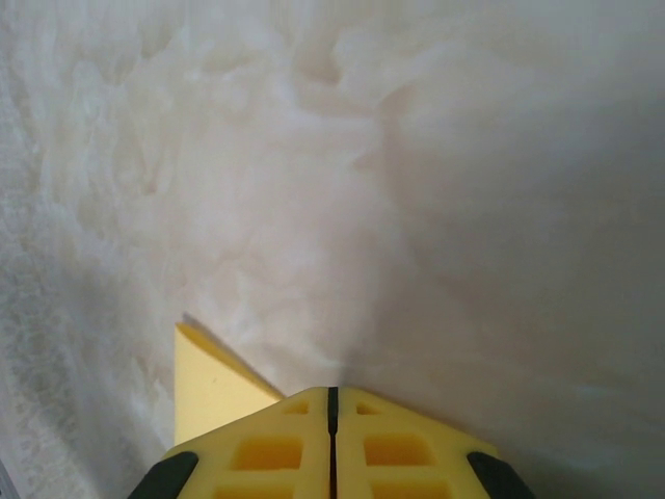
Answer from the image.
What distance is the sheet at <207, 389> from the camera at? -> Roughly 13.4 cm.
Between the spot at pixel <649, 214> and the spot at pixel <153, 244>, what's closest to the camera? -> The spot at pixel <649, 214> is closer.
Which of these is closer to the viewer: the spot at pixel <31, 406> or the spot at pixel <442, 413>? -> That would be the spot at pixel <442, 413>.
